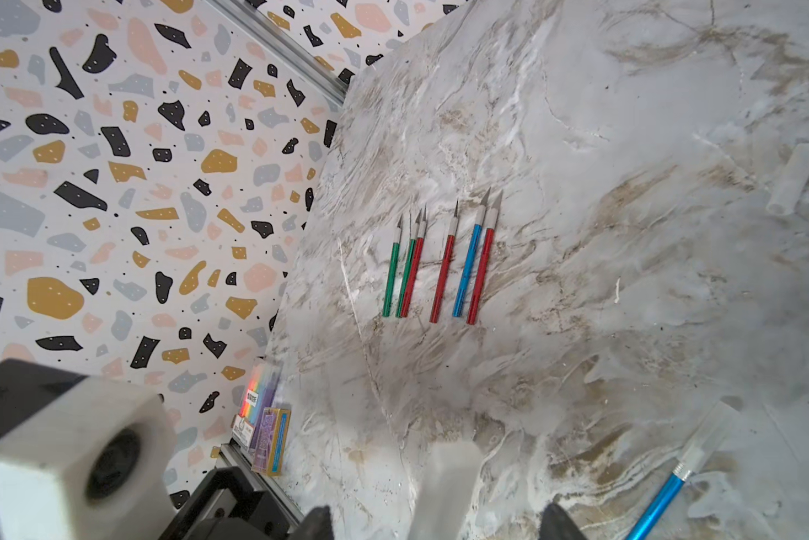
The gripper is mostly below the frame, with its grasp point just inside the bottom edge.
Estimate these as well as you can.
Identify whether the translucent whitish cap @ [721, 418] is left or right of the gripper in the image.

Right

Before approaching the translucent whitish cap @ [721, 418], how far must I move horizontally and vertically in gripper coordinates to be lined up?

Right by 6.3 inches; down by 2.2 inches

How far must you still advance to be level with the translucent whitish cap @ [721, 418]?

About 4.0 inches

